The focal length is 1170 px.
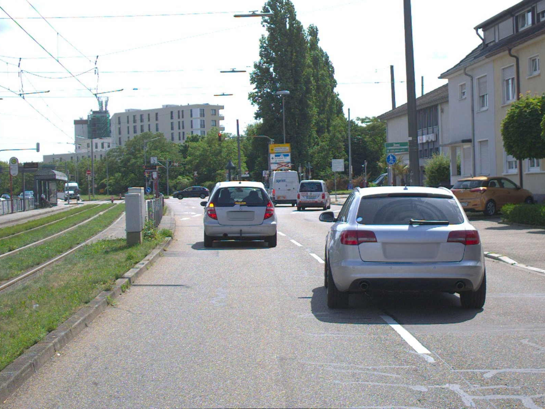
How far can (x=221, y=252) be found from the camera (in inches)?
974

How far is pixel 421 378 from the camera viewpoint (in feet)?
30.0

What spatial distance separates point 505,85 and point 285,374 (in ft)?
141

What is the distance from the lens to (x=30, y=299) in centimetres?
1558

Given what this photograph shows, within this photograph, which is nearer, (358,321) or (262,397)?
(262,397)

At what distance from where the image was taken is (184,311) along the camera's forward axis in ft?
45.8

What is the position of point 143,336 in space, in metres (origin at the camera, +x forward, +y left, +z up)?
(11.69, 1.30, -1.31)

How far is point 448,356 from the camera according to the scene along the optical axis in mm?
10398

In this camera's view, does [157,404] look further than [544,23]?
No

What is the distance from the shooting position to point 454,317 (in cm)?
1312

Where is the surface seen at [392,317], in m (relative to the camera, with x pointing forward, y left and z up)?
(13.25, -1.36, -1.27)

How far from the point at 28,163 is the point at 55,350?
63.7 m

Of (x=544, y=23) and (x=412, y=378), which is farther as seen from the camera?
(x=544, y=23)

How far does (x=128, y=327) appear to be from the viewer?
40.1ft

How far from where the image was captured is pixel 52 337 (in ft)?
34.5

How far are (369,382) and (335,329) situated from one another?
10.3 feet

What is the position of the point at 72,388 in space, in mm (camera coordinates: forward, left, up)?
(8735, 1497, -1366)

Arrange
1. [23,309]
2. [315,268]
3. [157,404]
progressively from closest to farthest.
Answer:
[157,404] → [23,309] → [315,268]

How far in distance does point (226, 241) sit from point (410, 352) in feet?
60.7

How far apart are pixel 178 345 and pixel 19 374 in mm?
2378

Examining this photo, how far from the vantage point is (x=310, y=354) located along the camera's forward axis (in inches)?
415

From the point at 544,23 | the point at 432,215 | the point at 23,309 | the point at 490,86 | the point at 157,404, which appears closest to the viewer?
the point at 157,404

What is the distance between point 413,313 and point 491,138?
41.4 metres
